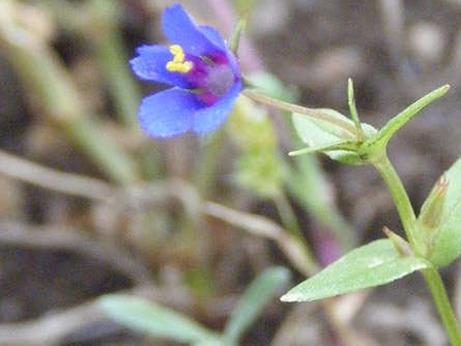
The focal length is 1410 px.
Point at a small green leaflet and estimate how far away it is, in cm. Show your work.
Pixel: (357, 272)
Edges: (281, 297), (426, 260)
Size in pixels = √((426 - 281)² + (297 - 260)²) = 150 px
True size ≈ 1.4 cm
Distance = focal length × true size / size in pixels = 1410 × 1.4 / 150 = 13.2 cm
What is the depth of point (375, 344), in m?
0.201
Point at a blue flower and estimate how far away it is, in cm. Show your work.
Pixel: (188, 78)
Edges: (182, 6), (182, 133)
Size in pixels = 133 - 6 = 127 px
True size ≈ 1.2 cm
Distance = focal length × true size / size in pixels = 1410 × 1.2 / 127 = 13.3 cm
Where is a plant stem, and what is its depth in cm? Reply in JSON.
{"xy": [436, 288], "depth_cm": 13.5}
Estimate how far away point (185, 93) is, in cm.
13.3
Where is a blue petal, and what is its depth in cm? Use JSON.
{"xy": [168, 112], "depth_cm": 12.8}
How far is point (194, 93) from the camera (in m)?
0.134
